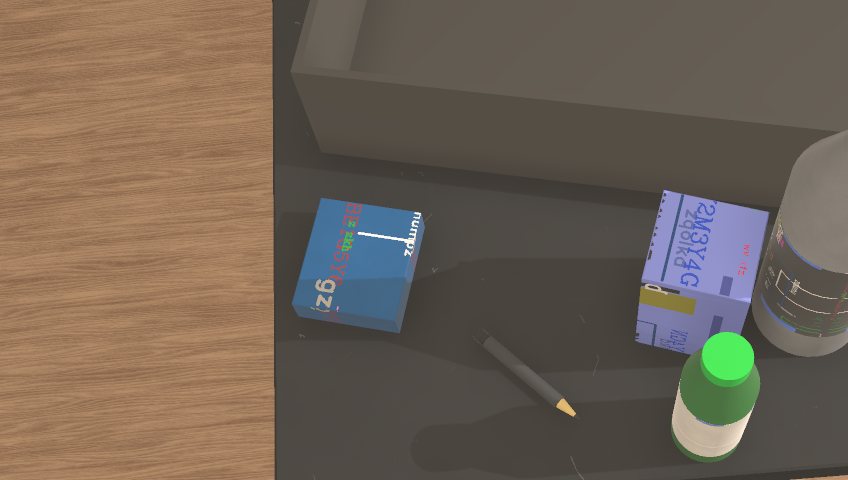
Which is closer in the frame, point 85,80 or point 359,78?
point 359,78

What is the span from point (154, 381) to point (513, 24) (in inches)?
36.73

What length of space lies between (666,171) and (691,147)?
1.69 inches

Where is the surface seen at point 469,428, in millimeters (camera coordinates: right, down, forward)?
(32, 134, 908)

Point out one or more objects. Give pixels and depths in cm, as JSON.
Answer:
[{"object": "box", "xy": [698, 271], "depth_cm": 81.1}]

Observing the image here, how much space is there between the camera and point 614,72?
1013 mm

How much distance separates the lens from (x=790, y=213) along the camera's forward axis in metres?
0.758

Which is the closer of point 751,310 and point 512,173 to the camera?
point 751,310

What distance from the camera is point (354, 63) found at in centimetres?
104.4

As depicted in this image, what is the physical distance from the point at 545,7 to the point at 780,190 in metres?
0.251

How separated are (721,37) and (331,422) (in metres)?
0.432

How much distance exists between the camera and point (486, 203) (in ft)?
3.218

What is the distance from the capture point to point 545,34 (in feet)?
3.395

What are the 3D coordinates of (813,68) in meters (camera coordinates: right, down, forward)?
(0.303, -0.133, 0.994)

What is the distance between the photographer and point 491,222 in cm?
97.4

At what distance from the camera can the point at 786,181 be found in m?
0.914

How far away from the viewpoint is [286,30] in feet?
3.507

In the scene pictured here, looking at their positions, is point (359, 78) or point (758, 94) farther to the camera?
point (758, 94)
